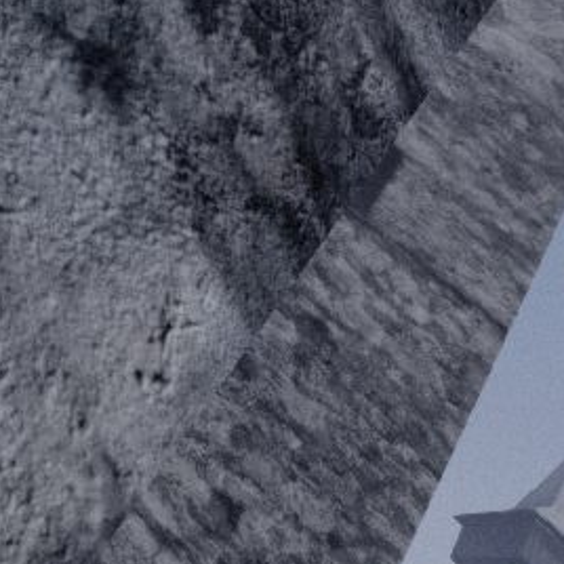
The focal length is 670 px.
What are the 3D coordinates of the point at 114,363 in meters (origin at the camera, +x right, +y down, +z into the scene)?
(-0.19, 0.08, 0.74)

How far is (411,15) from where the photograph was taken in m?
1.12

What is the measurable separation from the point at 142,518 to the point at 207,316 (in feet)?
11.3

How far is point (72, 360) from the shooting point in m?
0.70

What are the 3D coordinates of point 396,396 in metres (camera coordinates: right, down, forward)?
(0.70, 0.70, 4.87)

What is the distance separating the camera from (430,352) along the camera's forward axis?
16.7ft

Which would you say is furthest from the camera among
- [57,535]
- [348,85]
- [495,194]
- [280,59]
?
[495,194]

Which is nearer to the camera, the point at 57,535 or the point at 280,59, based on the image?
the point at 57,535

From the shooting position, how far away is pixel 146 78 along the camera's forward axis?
0.72m

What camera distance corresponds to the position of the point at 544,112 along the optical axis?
6442mm

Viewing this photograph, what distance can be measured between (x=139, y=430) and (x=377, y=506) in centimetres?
400

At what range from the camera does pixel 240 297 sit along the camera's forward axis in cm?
89

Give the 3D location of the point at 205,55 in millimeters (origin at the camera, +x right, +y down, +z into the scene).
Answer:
(-93, -277, 784)

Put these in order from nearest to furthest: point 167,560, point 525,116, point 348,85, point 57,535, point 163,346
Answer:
point 57,535 < point 163,346 < point 348,85 < point 167,560 < point 525,116

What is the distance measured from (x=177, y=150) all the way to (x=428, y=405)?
14.4 feet

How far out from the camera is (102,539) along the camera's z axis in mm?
769

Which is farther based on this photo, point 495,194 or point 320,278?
point 495,194

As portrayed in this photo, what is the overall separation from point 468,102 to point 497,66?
640mm

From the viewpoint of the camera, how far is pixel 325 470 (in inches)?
177

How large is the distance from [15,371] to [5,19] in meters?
0.34

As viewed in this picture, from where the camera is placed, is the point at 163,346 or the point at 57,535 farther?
the point at 163,346

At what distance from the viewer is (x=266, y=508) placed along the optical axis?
4.29m

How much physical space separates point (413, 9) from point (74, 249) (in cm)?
76
